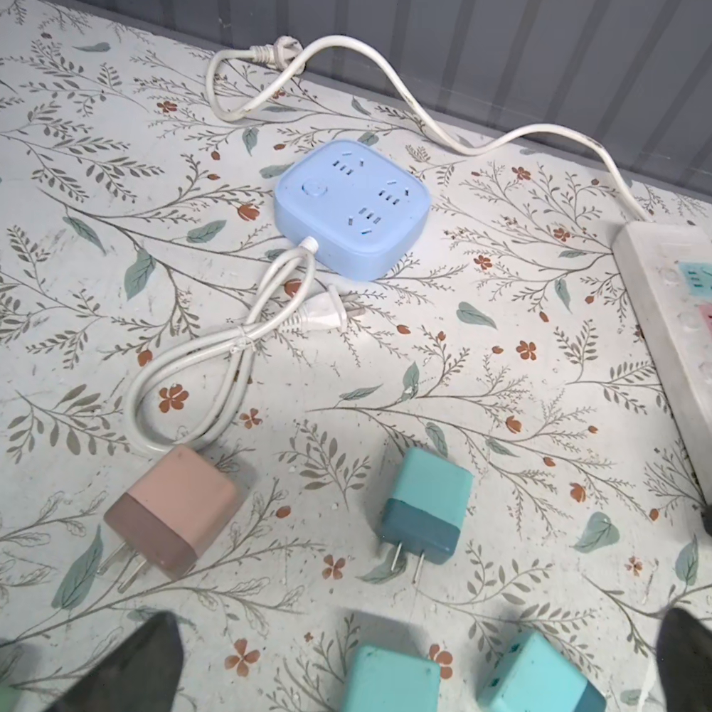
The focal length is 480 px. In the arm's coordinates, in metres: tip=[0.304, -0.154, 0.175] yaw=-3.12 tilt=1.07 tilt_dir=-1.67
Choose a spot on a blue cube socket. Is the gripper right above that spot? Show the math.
Blue cube socket: at (424, 508)
Going straight down, the gripper lands at: (343, 680)
Gap right in the picture ~ 0.038 m
Gap up in the picture ~ 0.071 m
Picture right, in the arm's axes = (cos(yaw), sin(yaw)) = (cos(-3.12), sin(-3.12)) = (-1.000, -0.022)
Picture up, in the arm's axes = (-sin(yaw), cos(yaw)) = (0.022, -1.000)
Move = gap right * picture right + gap up * picture up = 0.038 * (-1.000, -0.022) + 0.071 * (0.022, -1.000) = (-0.036, -0.072) m
Goal = tip + move = (0.304, -0.154) + (-0.036, -0.072) = (0.268, -0.226) m
Distance to move = sqrt((-0.036)**2 + (-0.072)**2) = 0.080 m
Lined up (within 0.02 m)? 0.080 >= 0.02, so no
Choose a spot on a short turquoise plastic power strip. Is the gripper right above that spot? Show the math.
Short turquoise plastic power strip: at (348, 199)
Going straight down, the gripper lands at: (343, 680)
Gap right in the picture ~ -0.018 m
Gap up in the picture ~ 0.276 m
Picture right, in the arm's axes = (cos(yaw), sin(yaw)) = (cos(-3.12), sin(-3.12)) = (-1.000, -0.022)
Picture up, in the arm's axes = (-sin(yaw), cos(yaw)) = (0.022, -1.000)
Move = gap right * picture right + gap up * picture up = -0.018 * (-1.000, -0.022) + 0.276 * (0.022, -1.000) = (0.024, -0.276) m
Goal = tip + move = (0.304, -0.154) + (0.024, -0.276) = (0.328, -0.430) m
Distance to move = sqrt(0.024**2 + (-0.276)**2) = 0.277 m
Lined up (within 0.02 m)? 0.277 >= 0.02, so no
